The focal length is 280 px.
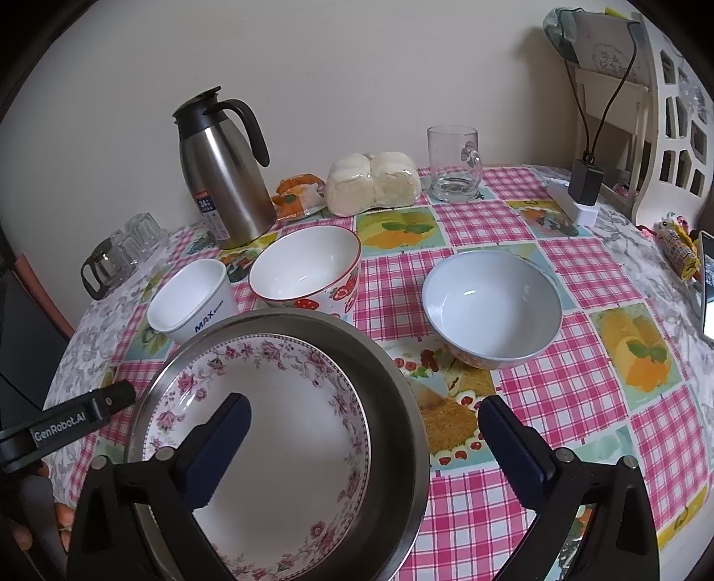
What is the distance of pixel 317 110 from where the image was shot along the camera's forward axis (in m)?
0.44

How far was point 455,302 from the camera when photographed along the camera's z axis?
229 millimetres

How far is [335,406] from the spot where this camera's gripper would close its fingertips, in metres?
0.05

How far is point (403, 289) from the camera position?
287mm

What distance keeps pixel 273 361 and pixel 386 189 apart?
0.30 metres

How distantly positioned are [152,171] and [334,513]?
78.1 cm

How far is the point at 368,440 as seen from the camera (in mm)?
135

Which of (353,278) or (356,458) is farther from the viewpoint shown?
(353,278)

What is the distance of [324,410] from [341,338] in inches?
1.98

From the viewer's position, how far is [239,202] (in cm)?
38.3

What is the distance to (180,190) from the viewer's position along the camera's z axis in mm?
524

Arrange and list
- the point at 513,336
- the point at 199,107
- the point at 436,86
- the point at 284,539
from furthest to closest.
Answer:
the point at 436,86
the point at 199,107
the point at 513,336
the point at 284,539

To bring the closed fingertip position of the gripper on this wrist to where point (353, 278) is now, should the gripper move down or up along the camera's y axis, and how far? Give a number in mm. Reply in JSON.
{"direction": "up", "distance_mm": 68}

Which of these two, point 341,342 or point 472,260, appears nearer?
point 341,342

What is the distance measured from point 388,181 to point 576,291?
293 millimetres

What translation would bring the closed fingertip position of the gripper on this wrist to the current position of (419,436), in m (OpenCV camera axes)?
(0.029, 0.027, 0.002)

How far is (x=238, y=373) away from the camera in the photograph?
20.5 centimetres

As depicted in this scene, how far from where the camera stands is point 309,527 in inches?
4.86

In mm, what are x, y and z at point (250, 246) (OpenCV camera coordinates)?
(-186, -113, 421)

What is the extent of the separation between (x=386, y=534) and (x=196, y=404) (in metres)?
0.18

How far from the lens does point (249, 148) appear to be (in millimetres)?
365

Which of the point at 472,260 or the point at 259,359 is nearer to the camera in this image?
the point at 259,359

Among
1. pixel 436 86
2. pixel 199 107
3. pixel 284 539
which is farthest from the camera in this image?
pixel 436 86

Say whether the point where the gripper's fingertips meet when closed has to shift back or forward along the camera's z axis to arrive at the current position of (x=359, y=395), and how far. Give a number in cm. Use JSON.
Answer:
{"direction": "forward", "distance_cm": 3.0}

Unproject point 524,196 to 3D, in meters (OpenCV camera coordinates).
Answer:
(0.282, -0.205, 0.383)

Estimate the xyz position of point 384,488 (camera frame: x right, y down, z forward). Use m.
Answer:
(0.012, 0.089, 0.121)

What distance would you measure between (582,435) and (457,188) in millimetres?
375
